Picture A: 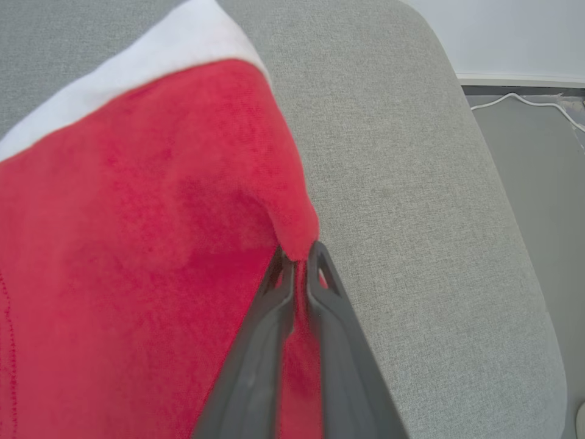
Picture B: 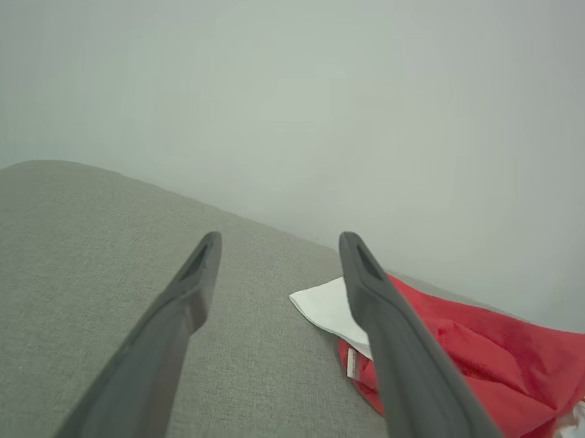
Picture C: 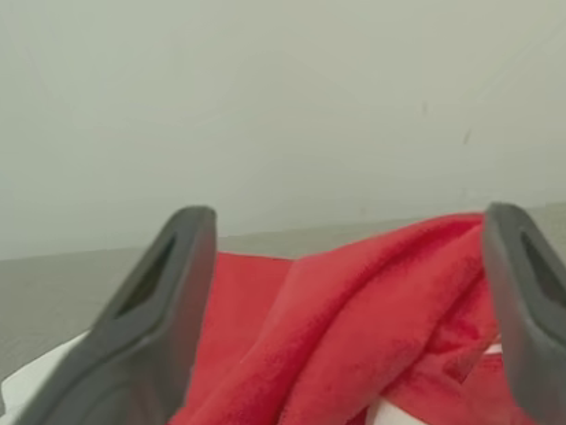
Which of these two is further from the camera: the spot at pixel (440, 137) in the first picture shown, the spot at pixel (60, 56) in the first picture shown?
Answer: the spot at pixel (440, 137) in the first picture shown
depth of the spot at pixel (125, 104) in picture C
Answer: 690 millimeters
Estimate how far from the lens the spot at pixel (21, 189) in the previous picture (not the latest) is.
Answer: 316 millimeters
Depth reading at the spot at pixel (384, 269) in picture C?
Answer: 203 millimeters
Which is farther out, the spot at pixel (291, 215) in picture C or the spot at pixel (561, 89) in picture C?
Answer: the spot at pixel (291, 215) in picture C
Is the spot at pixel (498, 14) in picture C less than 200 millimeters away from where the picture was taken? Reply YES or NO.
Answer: NO
